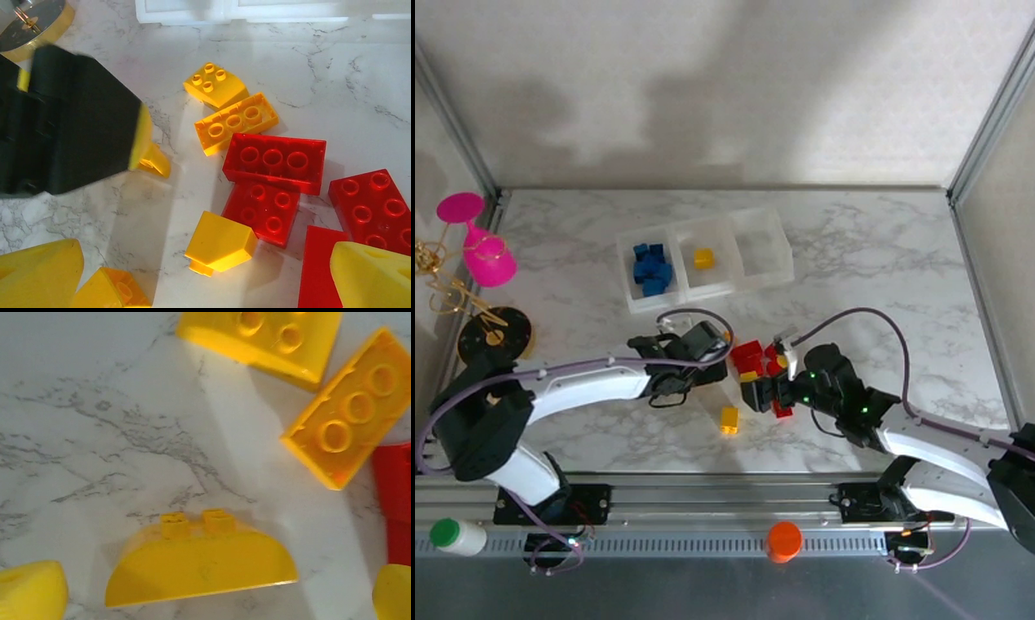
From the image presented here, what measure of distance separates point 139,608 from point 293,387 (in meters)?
0.11

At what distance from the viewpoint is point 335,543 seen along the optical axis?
15.0cm

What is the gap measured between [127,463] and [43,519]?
1.49 inches

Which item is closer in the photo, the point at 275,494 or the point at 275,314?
the point at 275,314

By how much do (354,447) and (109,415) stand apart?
10.0cm

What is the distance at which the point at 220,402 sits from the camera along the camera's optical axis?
141 mm

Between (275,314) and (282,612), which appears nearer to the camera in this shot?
(275,314)

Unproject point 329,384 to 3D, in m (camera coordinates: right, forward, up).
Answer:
(0.050, 0.135, 0.033)

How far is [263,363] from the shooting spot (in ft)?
0.44

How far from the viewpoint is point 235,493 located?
5.60 inches

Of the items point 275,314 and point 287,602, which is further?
point 287,602

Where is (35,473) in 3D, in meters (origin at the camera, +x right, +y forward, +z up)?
(-0.064, 0.130, -0.003)

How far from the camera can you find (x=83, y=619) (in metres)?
0.13

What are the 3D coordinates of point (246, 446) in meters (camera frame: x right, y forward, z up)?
(0.017, 0.143, 0.008)

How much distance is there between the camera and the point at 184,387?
13.9cm

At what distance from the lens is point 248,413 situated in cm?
14.3

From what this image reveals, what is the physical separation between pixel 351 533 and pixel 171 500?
0.08 metres

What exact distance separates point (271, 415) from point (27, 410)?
9.6 centimetres

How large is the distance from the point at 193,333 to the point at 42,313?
5.7 centimetres

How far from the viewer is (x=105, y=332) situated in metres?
0.13

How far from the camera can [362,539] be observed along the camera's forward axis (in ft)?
0.50
